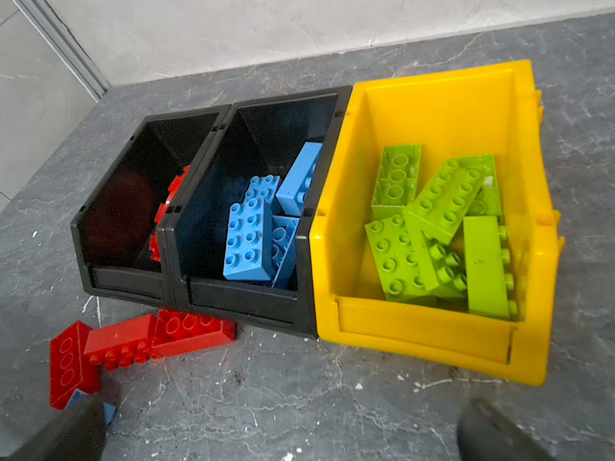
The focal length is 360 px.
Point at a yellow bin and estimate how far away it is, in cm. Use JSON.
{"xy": [468, 113], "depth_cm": 26.6}
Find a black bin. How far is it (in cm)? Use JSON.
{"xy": [256, 146], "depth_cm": 36.7}
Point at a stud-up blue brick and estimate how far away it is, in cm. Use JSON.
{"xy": [292, 194], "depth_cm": 30.6}
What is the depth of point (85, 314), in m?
0.37
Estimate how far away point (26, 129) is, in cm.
70.7
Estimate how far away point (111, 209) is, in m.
0.36
